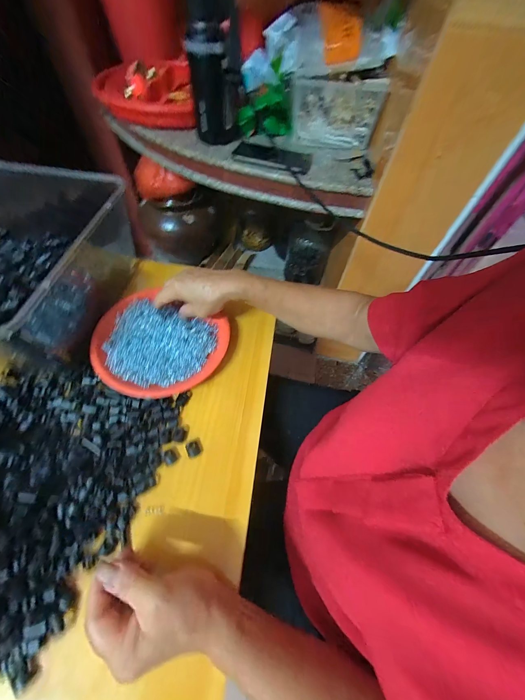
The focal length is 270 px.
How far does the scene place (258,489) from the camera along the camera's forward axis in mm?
472

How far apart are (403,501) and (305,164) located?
72.8 cm

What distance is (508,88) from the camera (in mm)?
384

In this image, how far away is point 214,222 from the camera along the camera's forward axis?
1130mm

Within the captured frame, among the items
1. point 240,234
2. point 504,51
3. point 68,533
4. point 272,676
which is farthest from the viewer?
point 240,234

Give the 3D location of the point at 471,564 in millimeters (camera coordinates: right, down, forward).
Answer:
(116, 119, 148)

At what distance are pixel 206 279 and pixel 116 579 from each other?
321 millimetres

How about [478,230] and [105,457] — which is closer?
[105,457]

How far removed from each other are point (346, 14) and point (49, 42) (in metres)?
0.714

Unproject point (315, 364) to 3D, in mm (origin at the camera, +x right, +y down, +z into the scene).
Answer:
(202, 53, 1017)

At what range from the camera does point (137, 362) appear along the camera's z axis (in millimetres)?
374

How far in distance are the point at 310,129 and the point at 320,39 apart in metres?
0.154

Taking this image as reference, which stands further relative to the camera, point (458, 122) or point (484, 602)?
point (458, 122)

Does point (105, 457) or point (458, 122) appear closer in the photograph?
point (105, 457)

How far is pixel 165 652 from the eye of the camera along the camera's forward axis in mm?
201

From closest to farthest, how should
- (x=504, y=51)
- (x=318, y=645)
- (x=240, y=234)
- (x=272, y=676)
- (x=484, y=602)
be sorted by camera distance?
1. (x=484, y=602)
2. (x=272, y=676)
3. (x=318, y=645)
4. (x=504, y=51)
5. (x=240, y=234)

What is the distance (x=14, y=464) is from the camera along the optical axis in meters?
0.286

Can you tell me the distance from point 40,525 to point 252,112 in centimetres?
80.8

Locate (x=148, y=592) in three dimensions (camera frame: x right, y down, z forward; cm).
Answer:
(-9.1, 19.3, 21.3)

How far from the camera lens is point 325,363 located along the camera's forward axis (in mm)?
1015

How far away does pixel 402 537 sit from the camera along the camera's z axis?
18.5 cm

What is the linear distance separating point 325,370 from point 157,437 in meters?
0.773

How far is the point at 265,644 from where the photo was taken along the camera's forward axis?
22.7cm
